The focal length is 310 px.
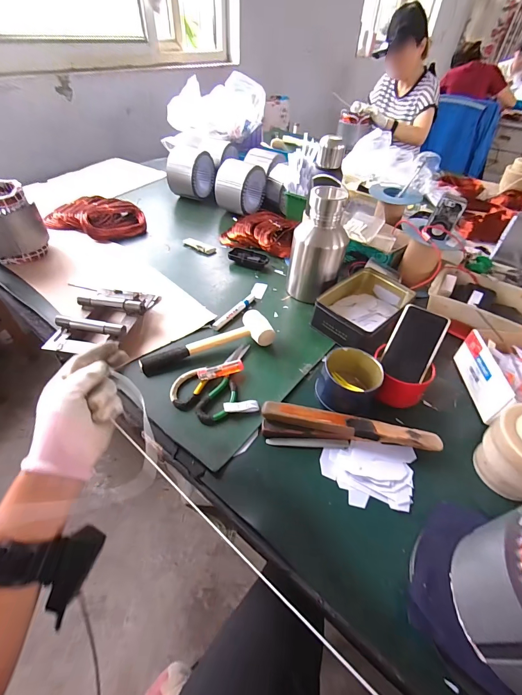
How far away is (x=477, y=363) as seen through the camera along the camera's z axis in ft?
1.937

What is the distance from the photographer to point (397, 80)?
1.724m

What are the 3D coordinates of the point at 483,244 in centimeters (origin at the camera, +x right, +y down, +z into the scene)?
(69.7, -32.2, 98.6)

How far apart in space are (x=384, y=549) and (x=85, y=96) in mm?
2015

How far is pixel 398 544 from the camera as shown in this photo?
41.6 cm

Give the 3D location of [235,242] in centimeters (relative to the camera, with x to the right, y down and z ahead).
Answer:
(-7.9, -32.4, 96.6)

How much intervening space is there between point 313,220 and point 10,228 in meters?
0.733

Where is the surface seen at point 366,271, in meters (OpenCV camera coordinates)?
(0.265, -0.192, 0.789)

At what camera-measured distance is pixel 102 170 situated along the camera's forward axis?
1344 millimetres

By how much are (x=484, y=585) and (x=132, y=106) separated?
215.5 cm

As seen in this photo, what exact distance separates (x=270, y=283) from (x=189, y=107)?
3.223ft

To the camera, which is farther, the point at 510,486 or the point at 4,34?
the point at 4,34

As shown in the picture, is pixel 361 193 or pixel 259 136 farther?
pixel 259 136

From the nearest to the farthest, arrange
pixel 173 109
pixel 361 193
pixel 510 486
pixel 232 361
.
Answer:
pixel 510 486 < pixel 232 361 < pixel 361 193 < pixel 173 109

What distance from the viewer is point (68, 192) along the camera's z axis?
3.832 ft

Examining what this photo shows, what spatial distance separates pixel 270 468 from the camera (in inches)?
18.68

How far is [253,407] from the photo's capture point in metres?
0.536

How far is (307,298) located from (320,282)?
0.054 metres

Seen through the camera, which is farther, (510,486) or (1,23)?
(1,23)

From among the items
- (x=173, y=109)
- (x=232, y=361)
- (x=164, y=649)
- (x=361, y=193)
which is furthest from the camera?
(x=173, y=109)

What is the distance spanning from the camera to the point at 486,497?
1.540 feet

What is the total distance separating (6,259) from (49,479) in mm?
742

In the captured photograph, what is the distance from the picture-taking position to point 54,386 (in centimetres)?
36.0
